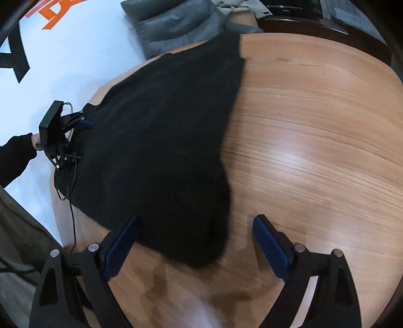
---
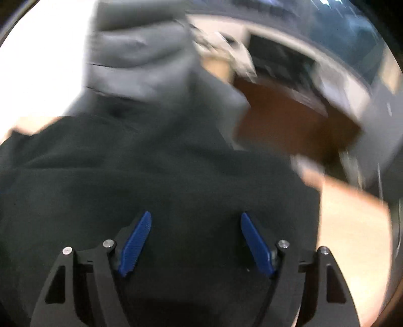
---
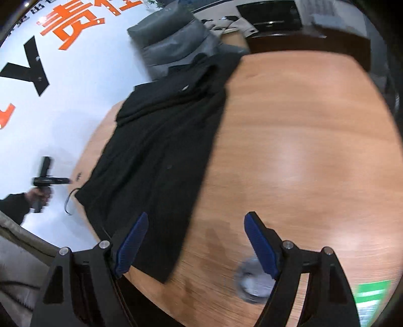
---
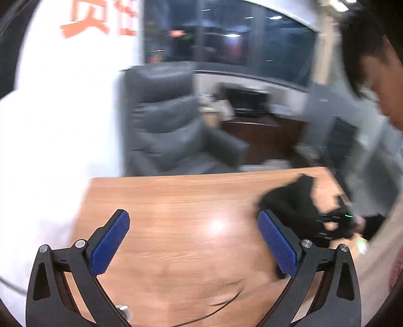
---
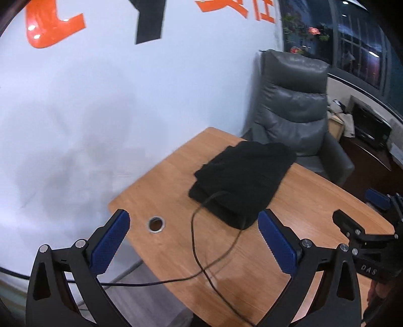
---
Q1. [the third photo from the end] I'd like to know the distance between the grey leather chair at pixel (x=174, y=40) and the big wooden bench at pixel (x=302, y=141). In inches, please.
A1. Approximately 48.3 inches.

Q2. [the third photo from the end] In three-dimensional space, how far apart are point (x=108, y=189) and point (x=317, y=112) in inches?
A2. Approximately 18.7 inches.

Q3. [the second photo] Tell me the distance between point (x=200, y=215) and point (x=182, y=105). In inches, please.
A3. Approximately 31.4 inches.

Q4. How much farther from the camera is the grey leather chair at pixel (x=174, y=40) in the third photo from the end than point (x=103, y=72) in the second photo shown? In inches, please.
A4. 11.0 inches.

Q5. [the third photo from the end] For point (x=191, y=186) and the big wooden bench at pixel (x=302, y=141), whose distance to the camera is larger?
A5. Point (x=191, y=186).

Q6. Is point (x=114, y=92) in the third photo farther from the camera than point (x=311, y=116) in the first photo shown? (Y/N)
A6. Y.

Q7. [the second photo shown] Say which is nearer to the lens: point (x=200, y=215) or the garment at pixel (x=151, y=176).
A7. Point (x=200, y=215).

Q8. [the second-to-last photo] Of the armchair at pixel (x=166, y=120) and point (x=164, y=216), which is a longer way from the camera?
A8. The armchair at pixel (x=166, y=120).

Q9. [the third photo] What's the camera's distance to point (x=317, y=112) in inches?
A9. Approximately 7.3 inches.

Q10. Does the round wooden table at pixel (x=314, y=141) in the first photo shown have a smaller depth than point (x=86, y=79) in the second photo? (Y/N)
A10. Y.

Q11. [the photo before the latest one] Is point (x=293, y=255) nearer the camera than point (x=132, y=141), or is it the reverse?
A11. Point (x=293, y=255).

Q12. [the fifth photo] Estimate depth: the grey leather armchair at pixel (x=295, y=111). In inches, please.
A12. Approximately 35.2 inches.

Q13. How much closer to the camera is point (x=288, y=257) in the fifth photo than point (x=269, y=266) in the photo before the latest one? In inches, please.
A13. 14.6 inches.

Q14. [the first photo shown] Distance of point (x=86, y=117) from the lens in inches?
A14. Approximately 16.1 inches.

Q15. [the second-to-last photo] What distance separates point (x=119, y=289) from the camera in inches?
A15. Approximately 13.9 inches.

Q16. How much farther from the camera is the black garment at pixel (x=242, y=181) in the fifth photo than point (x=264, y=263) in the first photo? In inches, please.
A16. 15.1 inches.

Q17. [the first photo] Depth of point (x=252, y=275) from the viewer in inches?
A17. Approximately 4.3 inches.

